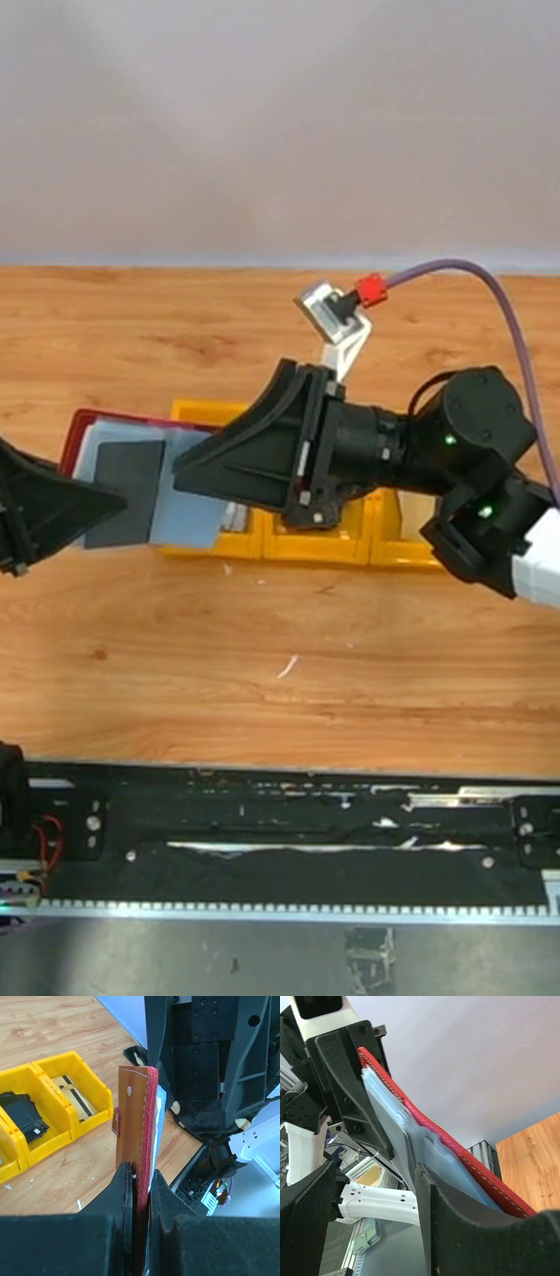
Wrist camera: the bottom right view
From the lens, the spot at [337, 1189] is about 499 millimetres away.
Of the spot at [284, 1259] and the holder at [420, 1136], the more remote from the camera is the holder at [420, 1136].
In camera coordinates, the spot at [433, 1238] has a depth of 92 millimetres.
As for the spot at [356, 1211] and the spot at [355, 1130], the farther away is the spot at [356, 1211].
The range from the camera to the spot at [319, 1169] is 125 millimetres.
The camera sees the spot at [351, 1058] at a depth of 210 millimetres.
